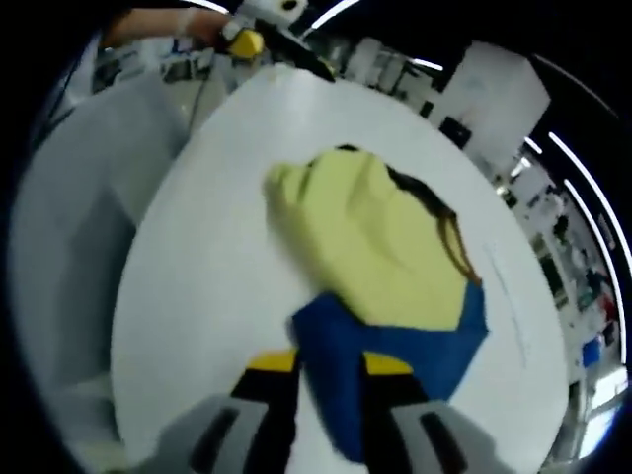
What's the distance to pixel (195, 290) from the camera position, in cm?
It's 14 cm away.

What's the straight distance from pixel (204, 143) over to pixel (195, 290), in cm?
approx 25 cm

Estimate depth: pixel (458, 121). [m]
Around 1.73 m.

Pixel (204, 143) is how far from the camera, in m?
I'd say 0.25 m.

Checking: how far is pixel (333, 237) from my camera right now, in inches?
It's roughly 7 in from the lens.

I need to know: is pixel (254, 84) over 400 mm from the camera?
yep

